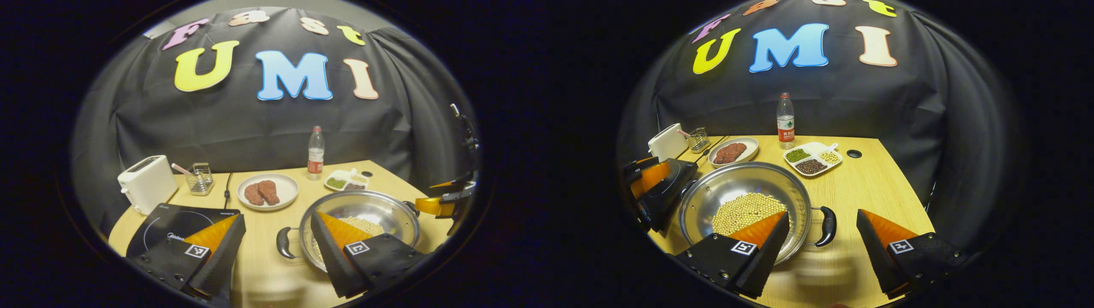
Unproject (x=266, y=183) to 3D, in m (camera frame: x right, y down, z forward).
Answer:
(-0.026, 0.110, 0.486)

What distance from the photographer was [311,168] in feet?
1.664

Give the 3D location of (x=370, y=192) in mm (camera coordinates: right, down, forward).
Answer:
(257, 108, 282)

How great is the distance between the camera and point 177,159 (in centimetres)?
59.0

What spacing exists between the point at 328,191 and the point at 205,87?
0.689m

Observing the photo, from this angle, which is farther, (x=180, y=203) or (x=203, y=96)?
(x=203, y=96)

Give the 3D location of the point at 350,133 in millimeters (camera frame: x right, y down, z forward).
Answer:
(387, -134, 603)

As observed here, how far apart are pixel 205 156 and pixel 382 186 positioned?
805 millimetres

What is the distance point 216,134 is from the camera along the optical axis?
0.570 meters

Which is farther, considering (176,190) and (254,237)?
(176,190)

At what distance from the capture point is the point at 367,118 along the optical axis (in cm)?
57.8

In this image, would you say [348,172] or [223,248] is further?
[348,172]

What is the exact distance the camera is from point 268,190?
1.479 feet

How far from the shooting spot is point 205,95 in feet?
1.619

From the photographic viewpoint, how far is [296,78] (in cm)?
52.0

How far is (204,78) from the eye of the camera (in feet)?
1.506

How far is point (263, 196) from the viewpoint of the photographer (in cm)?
42.6

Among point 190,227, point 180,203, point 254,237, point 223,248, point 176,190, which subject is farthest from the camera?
point 176,190

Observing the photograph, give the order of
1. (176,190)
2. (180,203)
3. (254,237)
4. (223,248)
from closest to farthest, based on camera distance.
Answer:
(223,248) < (254,237) < (180,203) < (176,190)

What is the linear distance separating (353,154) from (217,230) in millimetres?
727

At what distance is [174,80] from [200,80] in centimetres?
15.8

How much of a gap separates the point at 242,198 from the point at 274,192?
0.356 feet

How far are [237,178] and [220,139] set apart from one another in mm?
217
